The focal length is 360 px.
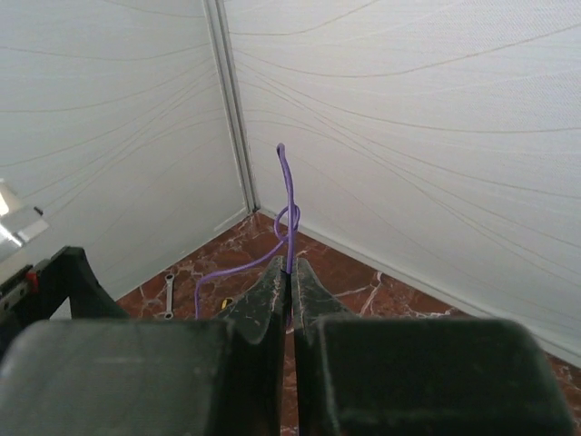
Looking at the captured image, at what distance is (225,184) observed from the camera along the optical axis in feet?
3.183

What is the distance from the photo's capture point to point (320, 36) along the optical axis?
62.3cm

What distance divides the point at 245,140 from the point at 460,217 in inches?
22.22

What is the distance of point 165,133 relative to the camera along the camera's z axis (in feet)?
2.609

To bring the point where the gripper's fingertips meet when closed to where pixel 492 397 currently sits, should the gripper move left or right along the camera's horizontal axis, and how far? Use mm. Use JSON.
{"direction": "right", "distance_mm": 22}

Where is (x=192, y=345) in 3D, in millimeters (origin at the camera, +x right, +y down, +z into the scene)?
(-9, 11, 32)

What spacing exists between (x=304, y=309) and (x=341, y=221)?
0.749 metres

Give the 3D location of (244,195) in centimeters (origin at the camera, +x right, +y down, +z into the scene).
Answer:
(-13.9, -7.2, 102.7)

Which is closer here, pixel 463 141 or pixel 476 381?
pixel 476 381

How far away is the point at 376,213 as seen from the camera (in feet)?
2.430

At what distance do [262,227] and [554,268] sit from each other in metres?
0.634

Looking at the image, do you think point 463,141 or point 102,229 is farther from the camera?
point 102,229

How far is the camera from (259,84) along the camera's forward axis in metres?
0.797

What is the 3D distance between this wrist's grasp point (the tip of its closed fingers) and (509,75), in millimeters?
467

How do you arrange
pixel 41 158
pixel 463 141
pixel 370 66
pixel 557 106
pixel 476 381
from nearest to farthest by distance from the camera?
pixel 476 381 < pixel 557 106 < pixel 463 141 < pixel 370 66 < pixel 41 158

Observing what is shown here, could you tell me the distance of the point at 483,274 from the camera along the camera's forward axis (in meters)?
0.635

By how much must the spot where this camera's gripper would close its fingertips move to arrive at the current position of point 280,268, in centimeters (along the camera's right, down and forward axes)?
(0.1, -0.1, -2.1)

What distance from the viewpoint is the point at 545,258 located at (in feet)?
1.781

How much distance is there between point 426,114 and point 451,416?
23.44 inches

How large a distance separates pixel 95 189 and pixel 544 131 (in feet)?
2.564

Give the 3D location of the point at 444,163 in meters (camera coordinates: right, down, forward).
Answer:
(0.247, -0.093, 0.579)

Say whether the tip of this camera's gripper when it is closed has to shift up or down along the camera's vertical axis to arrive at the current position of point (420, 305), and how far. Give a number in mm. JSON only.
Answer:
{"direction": "down", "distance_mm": 147}

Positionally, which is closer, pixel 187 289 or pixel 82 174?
pixel 82 174

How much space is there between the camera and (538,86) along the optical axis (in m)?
0.440

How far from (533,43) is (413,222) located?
1.126 ft

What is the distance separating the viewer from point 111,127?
2.319 feet

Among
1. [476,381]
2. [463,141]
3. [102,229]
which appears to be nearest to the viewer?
[476,381]
